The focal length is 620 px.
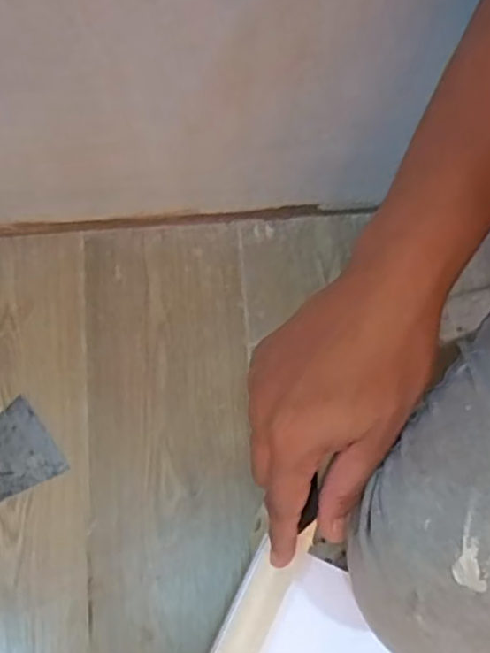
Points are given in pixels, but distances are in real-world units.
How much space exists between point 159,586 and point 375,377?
497 mm

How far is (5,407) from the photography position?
0.742m

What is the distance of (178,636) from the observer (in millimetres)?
668

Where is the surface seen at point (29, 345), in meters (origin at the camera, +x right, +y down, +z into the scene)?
(-0.265, 0.024, 0.763)

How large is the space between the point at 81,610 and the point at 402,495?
1.721 feet

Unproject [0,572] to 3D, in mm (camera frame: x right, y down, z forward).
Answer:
(-279, 279, 680)

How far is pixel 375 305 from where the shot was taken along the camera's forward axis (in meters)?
0.306

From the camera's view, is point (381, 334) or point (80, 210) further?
point (80, 210)

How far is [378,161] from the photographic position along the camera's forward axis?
741mm

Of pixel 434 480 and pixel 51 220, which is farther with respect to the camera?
pixel 51 220

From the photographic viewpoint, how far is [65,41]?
528mm

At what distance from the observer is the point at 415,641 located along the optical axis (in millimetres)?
252

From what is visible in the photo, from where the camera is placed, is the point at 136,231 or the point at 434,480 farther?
the point at 136,231

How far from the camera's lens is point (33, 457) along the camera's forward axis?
720 mm

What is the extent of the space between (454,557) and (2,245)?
713 mm

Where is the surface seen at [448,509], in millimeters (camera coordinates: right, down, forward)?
(85, 76, 256)

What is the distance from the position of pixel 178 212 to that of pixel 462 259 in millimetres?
535

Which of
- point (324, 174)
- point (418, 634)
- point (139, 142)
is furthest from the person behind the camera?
point (324, 174)

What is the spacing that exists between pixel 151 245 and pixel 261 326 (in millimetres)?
176

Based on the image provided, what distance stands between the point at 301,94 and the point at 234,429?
37.0 cm

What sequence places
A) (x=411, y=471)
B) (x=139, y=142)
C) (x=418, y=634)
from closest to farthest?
(x=418, y=634)
(x=411, y=471)
(x=139, y=142)

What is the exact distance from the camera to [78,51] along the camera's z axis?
1.772ft

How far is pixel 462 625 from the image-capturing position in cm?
23.8
